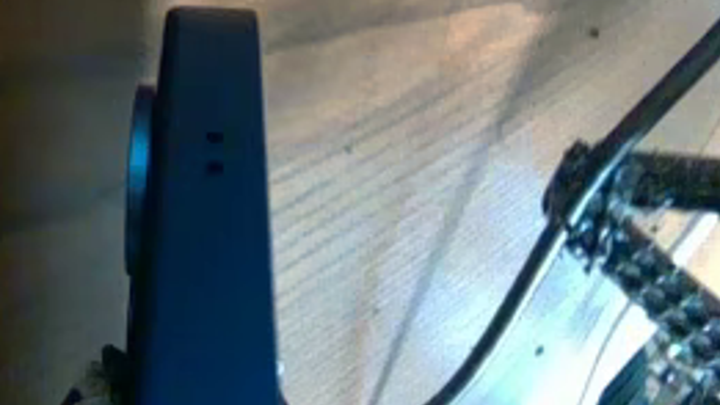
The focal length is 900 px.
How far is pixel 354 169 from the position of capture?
0.479ft

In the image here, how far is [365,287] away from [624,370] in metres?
0.435

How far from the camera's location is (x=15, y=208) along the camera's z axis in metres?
0.085

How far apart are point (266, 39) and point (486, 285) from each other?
16.7 centimetres

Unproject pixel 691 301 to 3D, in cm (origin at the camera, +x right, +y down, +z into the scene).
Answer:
(6.1, 1.8, 18.7)

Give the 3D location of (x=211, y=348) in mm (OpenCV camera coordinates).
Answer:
(-10, 10, 60)

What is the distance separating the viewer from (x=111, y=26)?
0.267 feet

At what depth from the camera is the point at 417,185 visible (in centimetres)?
17.4

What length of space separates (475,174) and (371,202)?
44mm

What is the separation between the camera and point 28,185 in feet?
0.278

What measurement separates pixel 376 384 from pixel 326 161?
107 millimetres

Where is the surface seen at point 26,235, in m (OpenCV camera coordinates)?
(-0.034, 0.004, 0.089)

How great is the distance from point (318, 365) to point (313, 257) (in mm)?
42

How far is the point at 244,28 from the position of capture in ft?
0.270

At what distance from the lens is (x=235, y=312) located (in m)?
0.063

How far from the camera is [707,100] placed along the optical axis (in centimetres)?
36.8

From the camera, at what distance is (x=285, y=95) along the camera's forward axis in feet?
0.376
